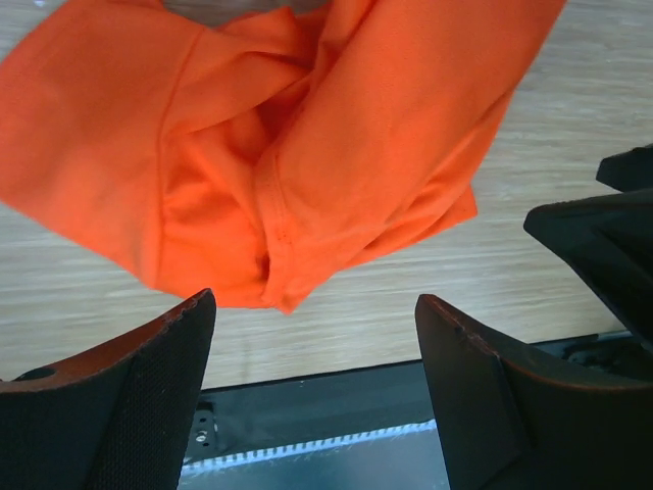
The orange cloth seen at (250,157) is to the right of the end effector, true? Nope
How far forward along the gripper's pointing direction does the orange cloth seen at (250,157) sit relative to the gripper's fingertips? About 94 mm
